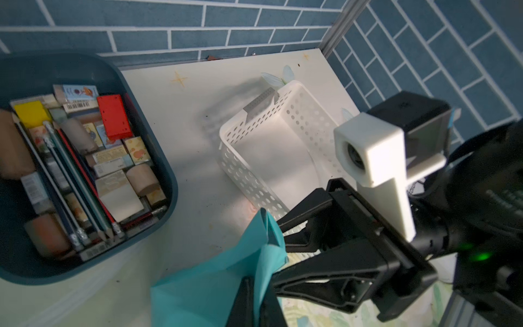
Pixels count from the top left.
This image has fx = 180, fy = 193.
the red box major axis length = 0.063 metres.
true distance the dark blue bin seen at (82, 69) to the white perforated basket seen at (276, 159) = 0.323 metres.
